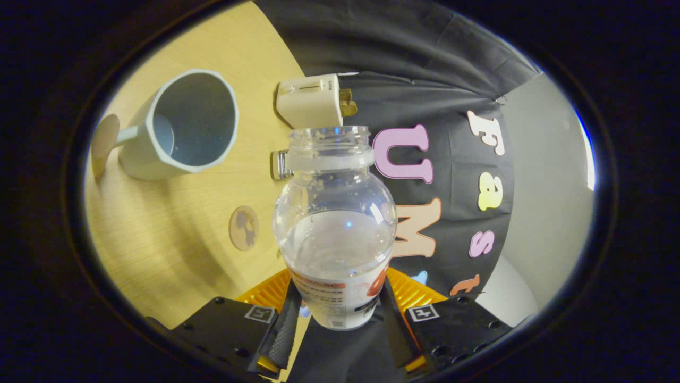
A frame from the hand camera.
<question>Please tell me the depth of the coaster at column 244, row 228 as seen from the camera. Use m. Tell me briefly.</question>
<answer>Around 0.24 metres.</answer>
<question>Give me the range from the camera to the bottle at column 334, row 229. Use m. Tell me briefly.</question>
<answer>Somewhere near 0.08 metres.</answer>
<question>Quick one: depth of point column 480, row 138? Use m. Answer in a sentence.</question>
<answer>I'd say 0.75 metres.</answer>
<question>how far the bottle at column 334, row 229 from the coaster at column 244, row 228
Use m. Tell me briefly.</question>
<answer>Around 0.23 metres.</answer>
